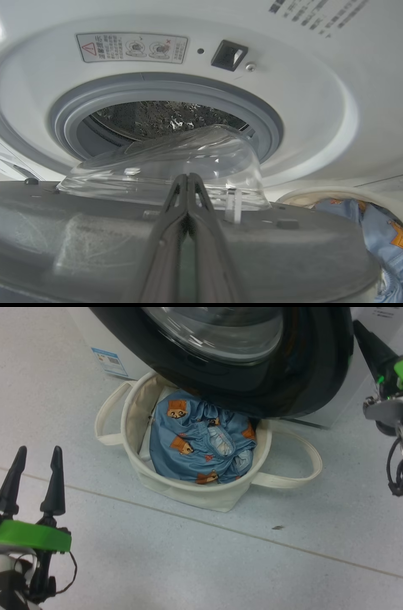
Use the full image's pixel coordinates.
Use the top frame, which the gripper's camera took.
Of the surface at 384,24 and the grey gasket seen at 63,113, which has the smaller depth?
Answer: the surface at 384,24
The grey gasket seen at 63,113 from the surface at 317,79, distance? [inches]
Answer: 10.6 inches
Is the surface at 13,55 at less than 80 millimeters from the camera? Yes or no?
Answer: no
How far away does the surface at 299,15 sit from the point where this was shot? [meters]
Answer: 0.116 meters
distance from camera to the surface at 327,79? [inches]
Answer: 7.0 inches
